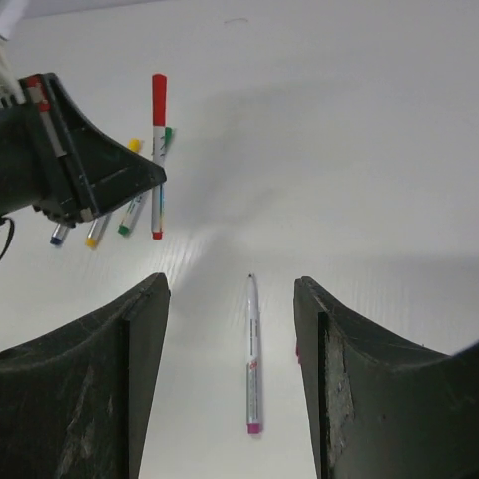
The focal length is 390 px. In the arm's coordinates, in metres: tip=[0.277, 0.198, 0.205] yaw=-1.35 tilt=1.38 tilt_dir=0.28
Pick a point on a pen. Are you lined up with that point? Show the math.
Pen: pixel (252, 294)
Where the gripper would land if lowered vertically: (311, 366)
Gap right in the picture ≈ -0.048 m
Gap up in the picture ≈ 0.064 m
Picture right, in the arm's axes = (cos(yaw), sin(yaw)) = (cos(-1.35), sin(-1.35)) = (0.219, -0.976)
Picture up, in the arm's axes = (-sin(yaw), cos(yaw)) = (0.976, 0.219)
Move = gap right × picture right + gap up × picture up = -0.048 × (0.219, -0.976) + 0.064 × (0.976, 0.219) = (0.052, 0.061) m
New position = tip + move = (0.277, 0.198) + (0.052, 0.061) = (0.329, 0.259) m
Distance to move = √(0.052² + 0.061²) = 0.080 m
Lined up (within 0.02 m)? 0.080 ≥ 0.02, so no
